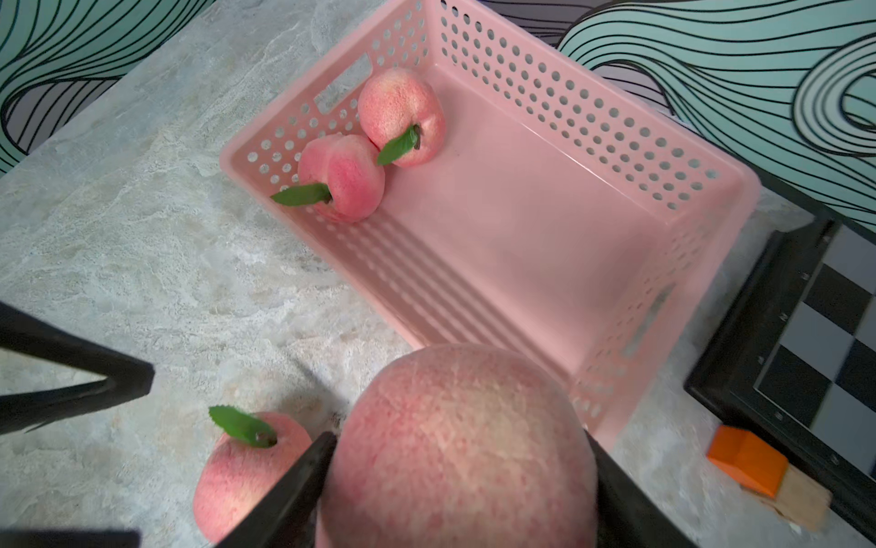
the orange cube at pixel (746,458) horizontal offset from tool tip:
22 centimeters to the right
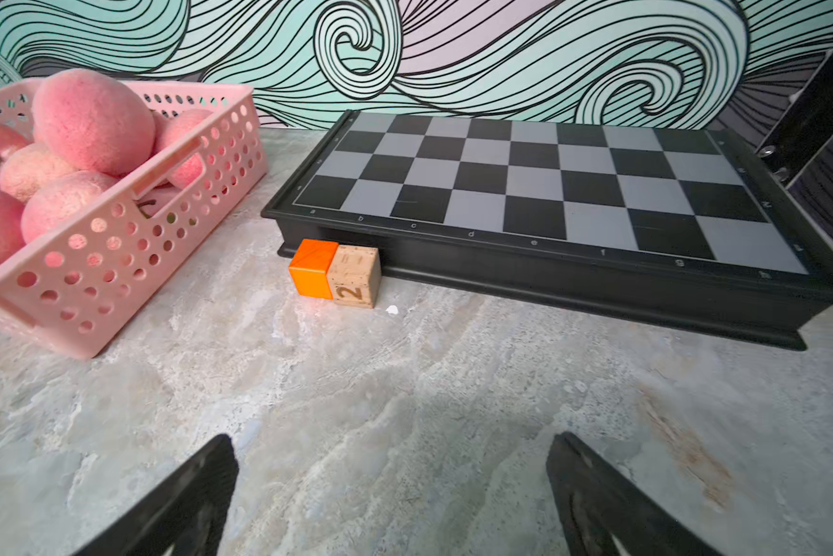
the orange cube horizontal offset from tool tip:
5 centimeters to the left
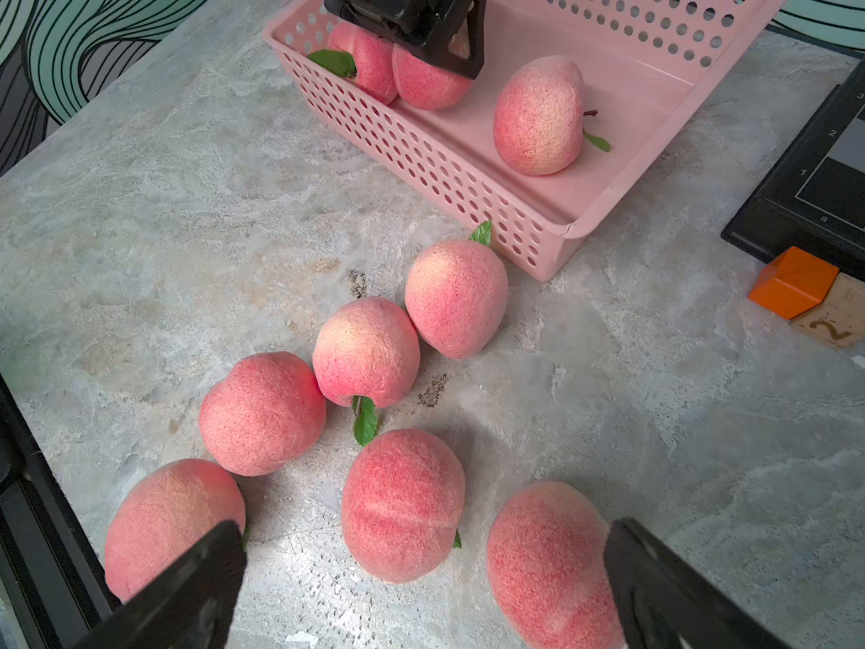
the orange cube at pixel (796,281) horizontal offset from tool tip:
25 centimeters to the right
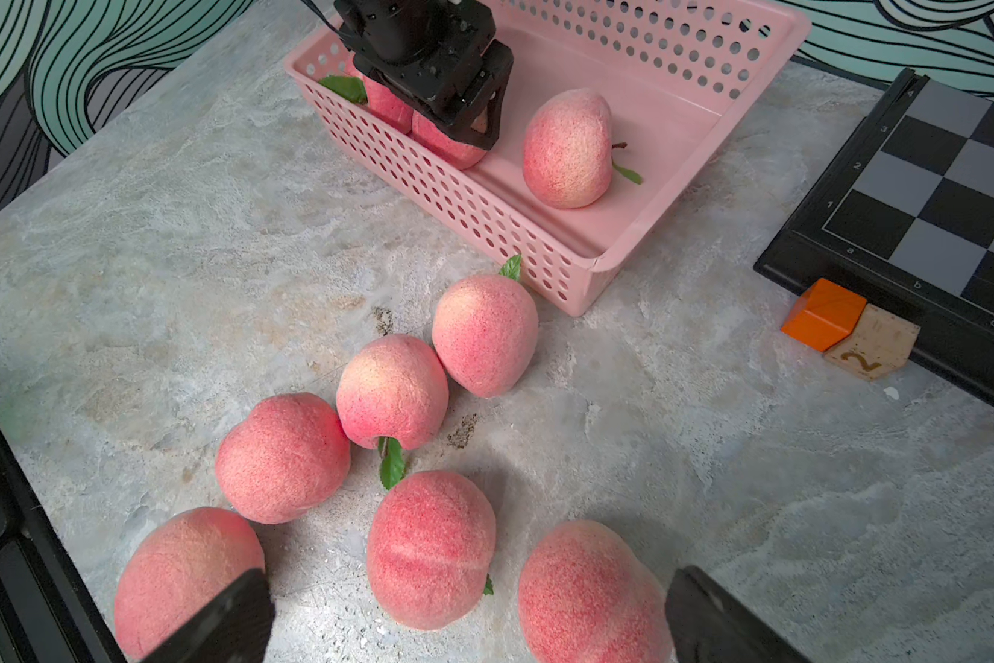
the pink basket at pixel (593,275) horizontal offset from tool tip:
8 centimeters to the right
